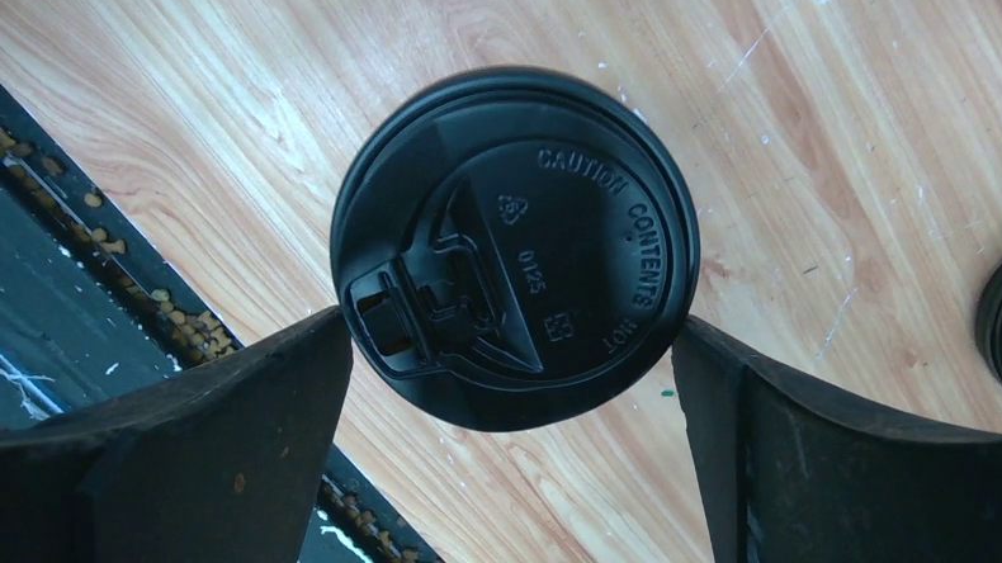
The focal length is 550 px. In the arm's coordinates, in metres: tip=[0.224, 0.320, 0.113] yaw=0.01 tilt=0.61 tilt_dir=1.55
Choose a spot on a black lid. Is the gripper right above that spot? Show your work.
Black lid: pixel (513, 240)
Where the gripper would land: (510, 321)
Error right in the picture ≈ 0.002 m
Error up in the picture ≈ 0.029 m
Picture right, in the arm's axes = (cos(yaw), sin(yaw)) = (cos(0.01), sin(0.01)) = (1.000, 0.010)
Picture up, in the arm's axes = (-sin(yaw), cos(yaw)) = (-0.010, 1.000)
Move = error right · picture right + error up · picture up = 0.002 · (1.000, 0.010) + 0.029 · (-0.010, 1.000) = (0.002, 0.029) m
Goal = tip + move = (0.224, 0.320) + (0.002, 0.029) = (0.226, 0.349) m
Distance to move = √(0.002² + 0.029²) = 0.029 m
Lined up (within 0.02 m)? 0.029 ≥ 0.02, so no
